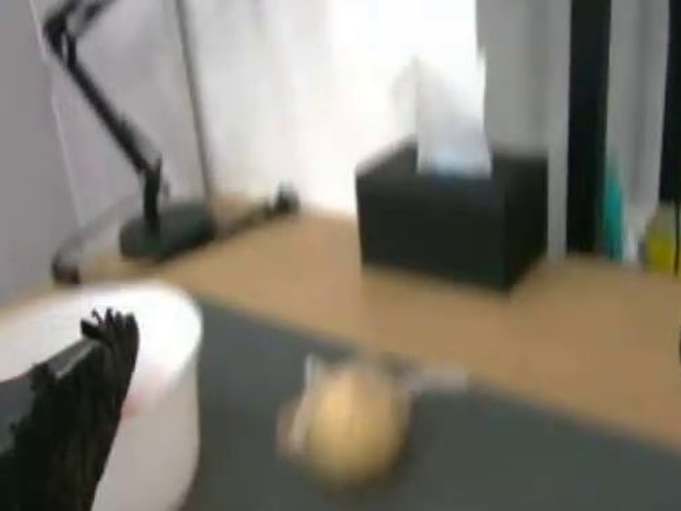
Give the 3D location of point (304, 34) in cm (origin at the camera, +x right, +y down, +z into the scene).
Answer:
(-5.3, -24.0, 100.5)

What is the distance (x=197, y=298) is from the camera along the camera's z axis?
85.8 centimetres

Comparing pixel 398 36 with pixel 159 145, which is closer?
pixel 398 36

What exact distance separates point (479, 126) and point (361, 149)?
258 mm

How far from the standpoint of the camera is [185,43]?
3.858 feet

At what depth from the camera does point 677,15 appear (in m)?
1.247

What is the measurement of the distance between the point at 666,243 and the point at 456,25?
1.506 feet

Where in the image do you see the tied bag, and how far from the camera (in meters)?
[346,428], 0.516 meters

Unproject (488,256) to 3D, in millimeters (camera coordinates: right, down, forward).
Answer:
(166, 2, 748)

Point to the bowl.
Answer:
[160,395]

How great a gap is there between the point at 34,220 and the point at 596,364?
1.135 m

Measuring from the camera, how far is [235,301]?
840mm

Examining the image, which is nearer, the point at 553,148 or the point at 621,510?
the point at 621,510

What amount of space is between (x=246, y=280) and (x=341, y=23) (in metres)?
0.305

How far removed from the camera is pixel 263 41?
3.485 ft

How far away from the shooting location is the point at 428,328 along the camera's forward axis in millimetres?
718

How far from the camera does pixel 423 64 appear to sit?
79.7 centimetres

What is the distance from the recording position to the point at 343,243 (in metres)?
0.943

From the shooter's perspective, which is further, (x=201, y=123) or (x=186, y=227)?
(x=201, y=123)
